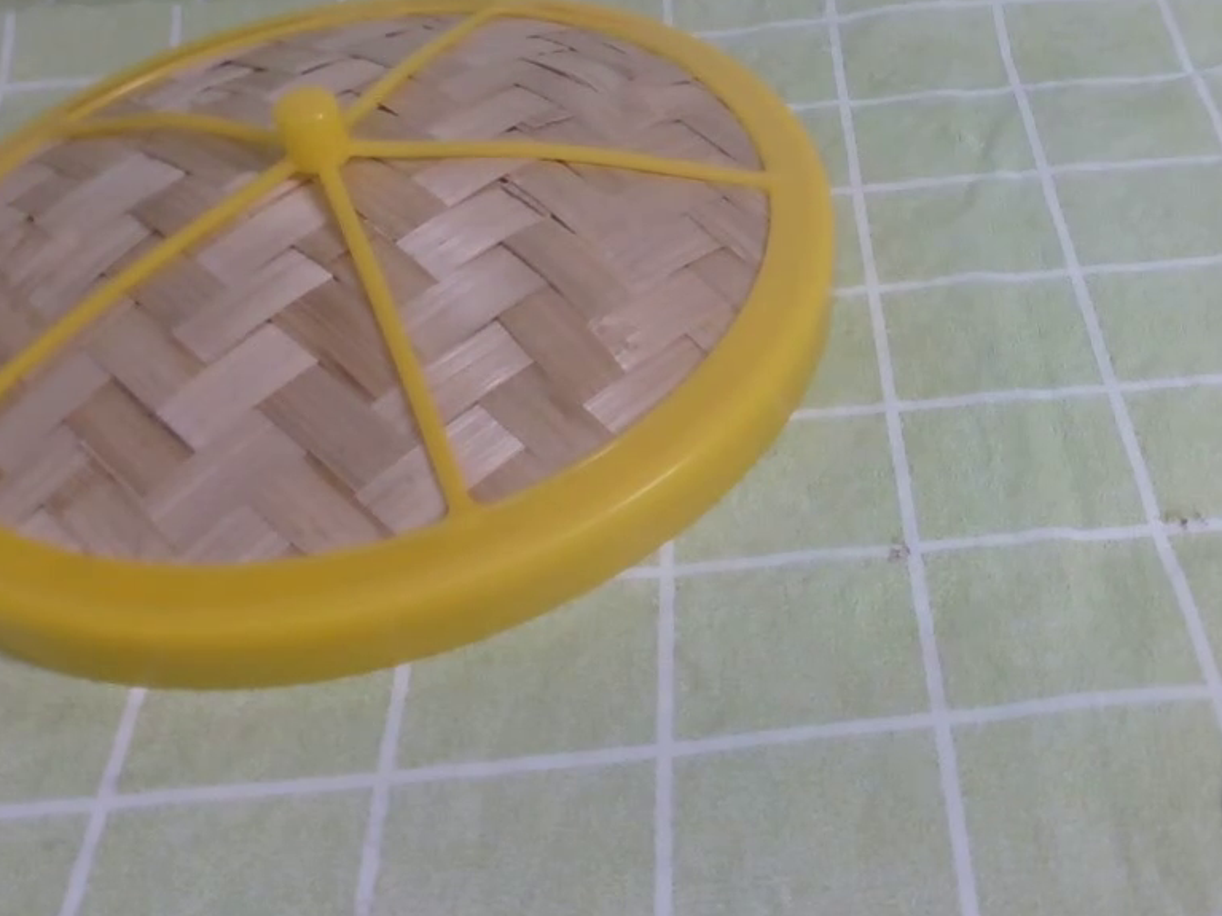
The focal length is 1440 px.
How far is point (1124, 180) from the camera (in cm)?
37.0
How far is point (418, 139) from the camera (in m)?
0.343
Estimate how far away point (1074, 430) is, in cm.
30.6
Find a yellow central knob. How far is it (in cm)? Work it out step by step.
Location: (309, 112)
Edge pixels: (296, 90), (329, 169)
Apparent size = sqrt((329 - 296)^2 + (169 - 90)^2) = 86 px
Real size: about 1.9 cm
Depth = focal length * real size / apparent size = 1440 * 1.9 / 86 = 31.8 cm
